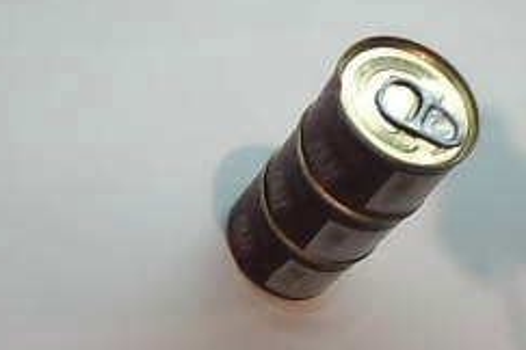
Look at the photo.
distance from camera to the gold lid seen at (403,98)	33.0 cm
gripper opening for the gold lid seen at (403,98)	5.2 cm
